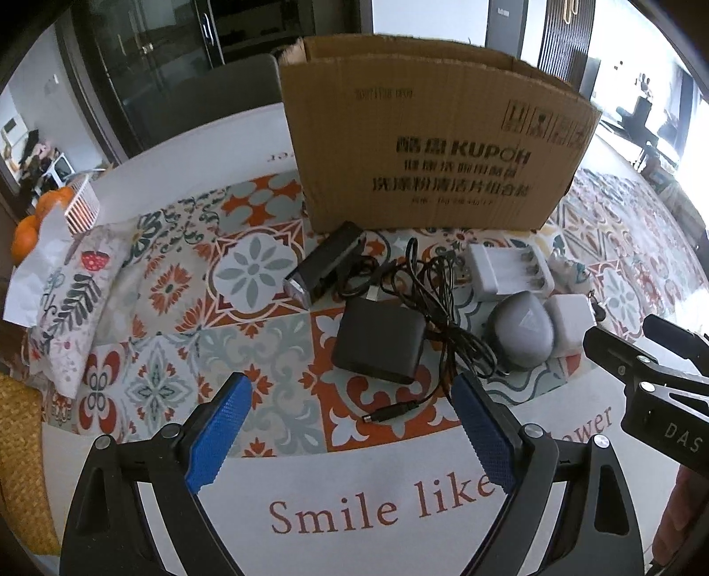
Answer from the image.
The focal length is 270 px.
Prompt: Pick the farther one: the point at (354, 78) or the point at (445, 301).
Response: The point at (445, 301)

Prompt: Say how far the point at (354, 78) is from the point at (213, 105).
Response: About 54.5 cm

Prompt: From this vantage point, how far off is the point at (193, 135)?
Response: About 41.2 cm

